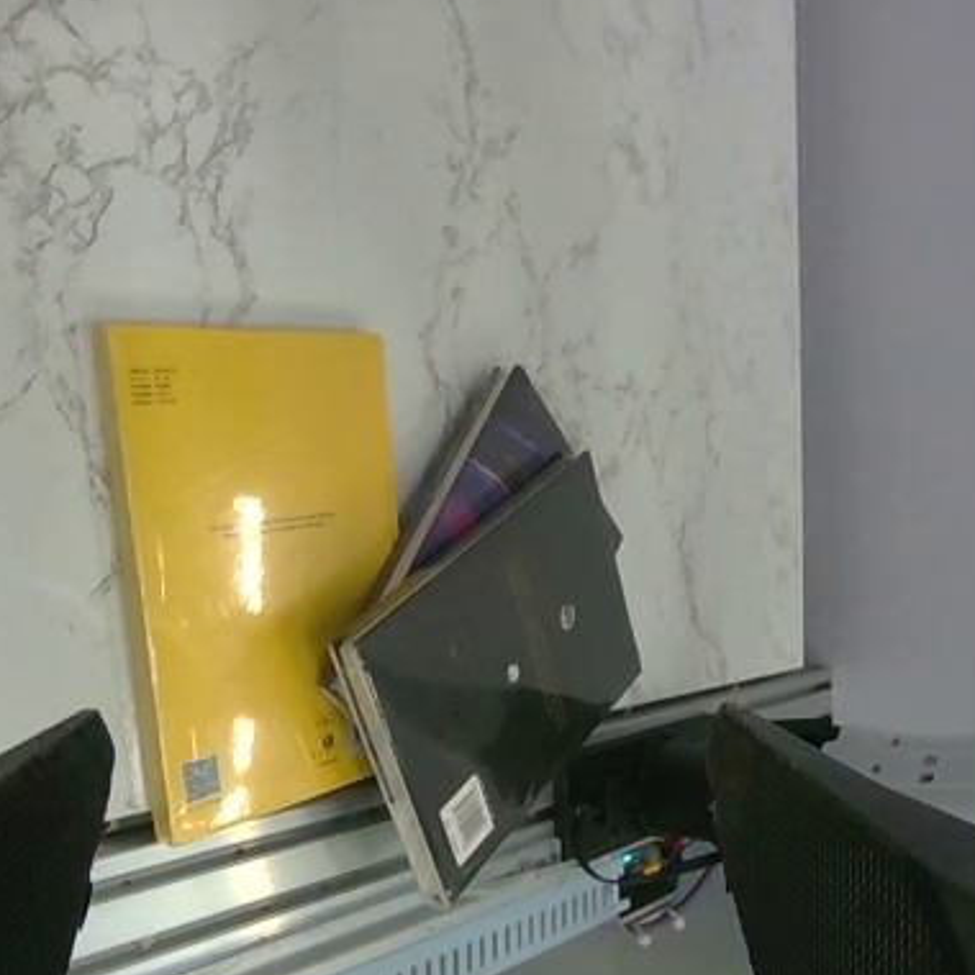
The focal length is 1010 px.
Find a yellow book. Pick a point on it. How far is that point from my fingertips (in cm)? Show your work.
Where the fingertips would meet: pixel (400, 725), depth ≈ 14.9 cm
Yellow book: pixel (247, 434), depth ≈ 44.3 cm
Forward = object depth - fingertip depth = 44.3 - 14.9 = 29.4 cm
Right of the fingertips ≈ -7.1 cm
Down from the fingertips ≈ -9.1 cm
Total distance = √(forward² + right² + down²) = √(29.4² + (-7.1)² + (-9.1)²) = 31.6 cm
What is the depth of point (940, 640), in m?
0.834
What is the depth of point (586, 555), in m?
0.571
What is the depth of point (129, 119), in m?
0.416
